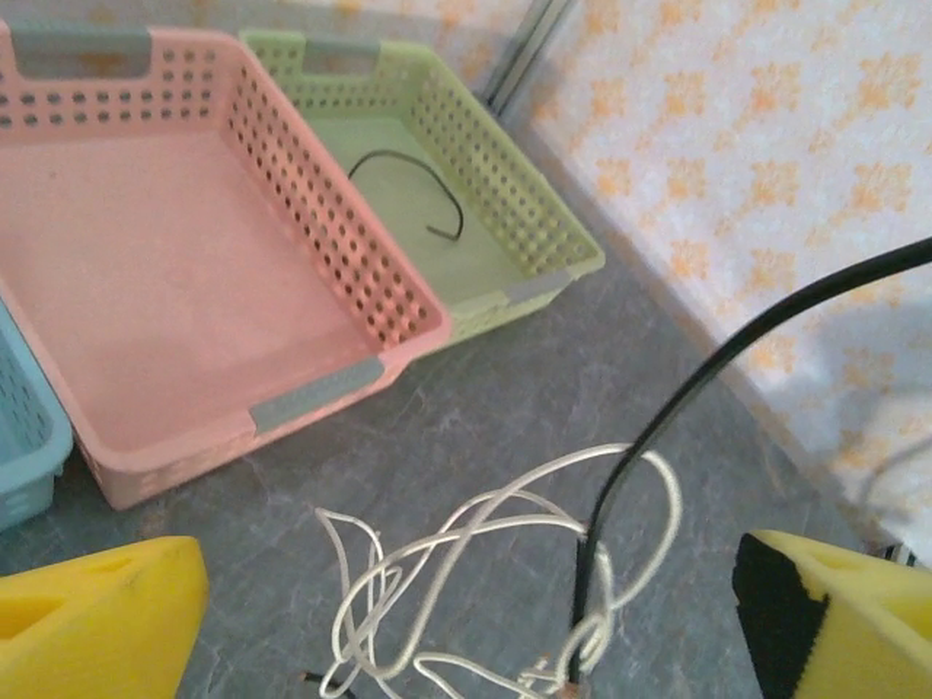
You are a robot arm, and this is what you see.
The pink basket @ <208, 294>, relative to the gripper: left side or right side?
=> Measured against the claw, the pink basket @ <208, 294> lies left.
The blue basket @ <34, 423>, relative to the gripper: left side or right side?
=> Measured against the claw, the blue basket @ <34, 423> lies left.
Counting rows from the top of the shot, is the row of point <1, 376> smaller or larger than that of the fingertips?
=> The row number is smaller for point <1, 376>.
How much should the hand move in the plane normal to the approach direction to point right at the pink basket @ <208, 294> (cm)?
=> To center the pink basket @ <208, 294> on the tool axis, the gripper moves 17.5 cm left and 6.3 cm down.
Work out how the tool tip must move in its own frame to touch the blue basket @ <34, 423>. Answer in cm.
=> Measured from the fingertips in the gripper's frame, the blue basket @ <34, 423> lies 19.1 cm left, 6.6 cm down and 13.9 cm forward.
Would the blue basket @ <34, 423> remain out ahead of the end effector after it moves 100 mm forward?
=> yes
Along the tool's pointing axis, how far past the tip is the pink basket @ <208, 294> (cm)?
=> The approach depth from the fingertips to the pink basket @ <208, 294> is about 29.3 cm.
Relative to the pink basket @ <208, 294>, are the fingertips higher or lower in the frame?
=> The fingertips are lower in the frame.
